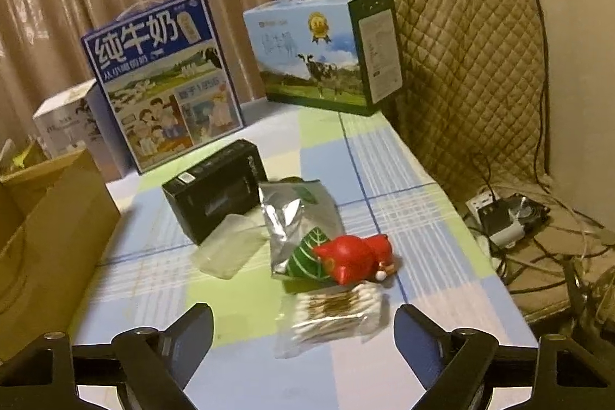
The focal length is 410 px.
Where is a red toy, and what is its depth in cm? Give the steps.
Pixel: (351, 259)
Endpoints: (321, 262), (392, 255)
Size in the image = √((392 - 321)² + (262 - 255)²) = 71 px
Physical size ≈ 6.8 cm
Depth = focal length × physical size / size in the image = 410 × 6.8 / 71 = 39.3 cm
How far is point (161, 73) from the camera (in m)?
0.644
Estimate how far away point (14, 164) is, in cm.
116.6
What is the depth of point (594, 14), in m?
0.589
